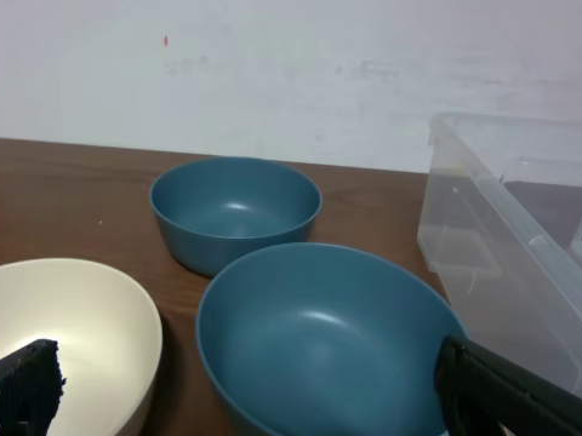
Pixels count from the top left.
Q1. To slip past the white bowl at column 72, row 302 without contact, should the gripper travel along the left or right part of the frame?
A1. Right

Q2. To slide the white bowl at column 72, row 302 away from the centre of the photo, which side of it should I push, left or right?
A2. Right

